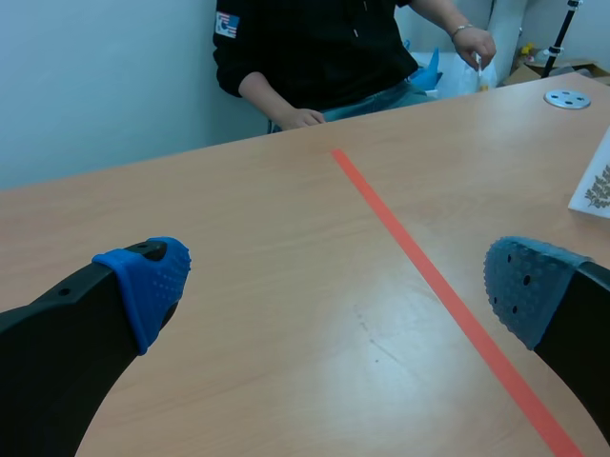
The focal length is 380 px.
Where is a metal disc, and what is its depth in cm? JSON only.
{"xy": [562, 99], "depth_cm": 71.6}
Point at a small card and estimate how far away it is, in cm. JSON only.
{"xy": [592, 195], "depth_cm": 46.3}
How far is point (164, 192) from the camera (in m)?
0.558
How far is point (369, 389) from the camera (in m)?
0.328
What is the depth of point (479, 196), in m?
0.514
